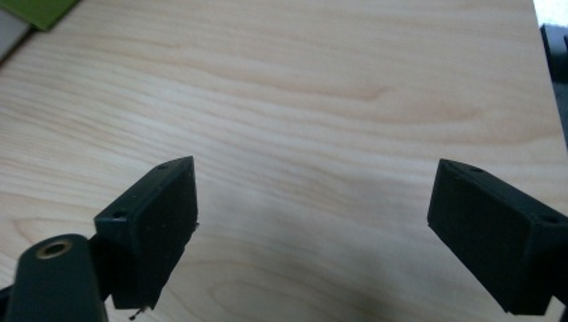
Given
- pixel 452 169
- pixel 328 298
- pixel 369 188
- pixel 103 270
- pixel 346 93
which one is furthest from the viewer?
pixel 346 93

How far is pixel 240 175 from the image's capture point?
14.3cm

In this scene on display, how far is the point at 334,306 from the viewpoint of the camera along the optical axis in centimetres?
11.5

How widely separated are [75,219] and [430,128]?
0.18m

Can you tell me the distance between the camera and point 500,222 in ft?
0.22

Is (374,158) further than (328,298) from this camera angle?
Yes

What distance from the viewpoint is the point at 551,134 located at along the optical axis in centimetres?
15.3

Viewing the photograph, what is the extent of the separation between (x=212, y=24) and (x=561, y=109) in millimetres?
219

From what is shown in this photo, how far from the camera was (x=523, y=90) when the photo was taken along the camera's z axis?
0.17m

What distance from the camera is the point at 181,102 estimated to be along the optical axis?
16.6 centimetres

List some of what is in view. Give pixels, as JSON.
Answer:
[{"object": "green lid", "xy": [42, 10]}]

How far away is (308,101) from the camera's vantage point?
0.542 ft

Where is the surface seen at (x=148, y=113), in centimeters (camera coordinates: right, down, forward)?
(-7.6, -2.6, 16.3)

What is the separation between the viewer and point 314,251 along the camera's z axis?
12.5cm

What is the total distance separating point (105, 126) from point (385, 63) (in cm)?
16.7

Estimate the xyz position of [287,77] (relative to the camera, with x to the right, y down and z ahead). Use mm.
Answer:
(2, -50, 175)

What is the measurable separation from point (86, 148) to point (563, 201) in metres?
0.24

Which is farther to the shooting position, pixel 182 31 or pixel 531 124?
pixel 182 31
